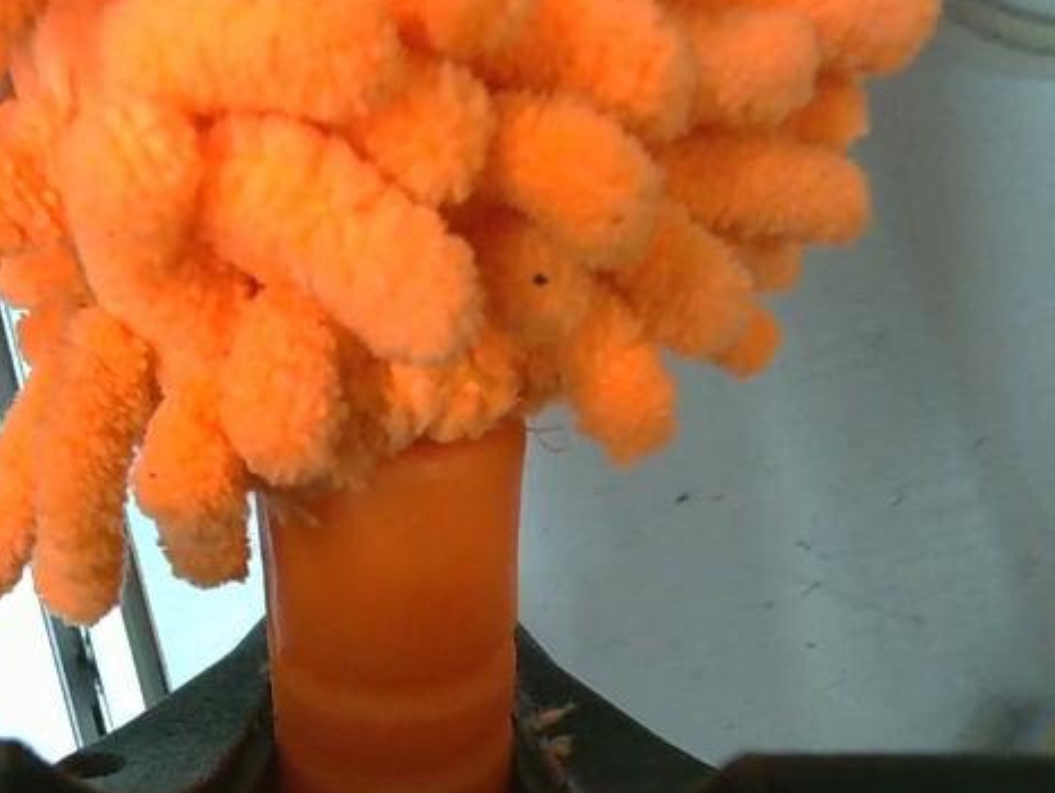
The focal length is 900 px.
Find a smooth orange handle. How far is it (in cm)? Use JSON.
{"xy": [395, 581], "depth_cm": 7.7}
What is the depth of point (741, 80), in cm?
7.0
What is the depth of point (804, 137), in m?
0.08
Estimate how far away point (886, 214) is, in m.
0.19
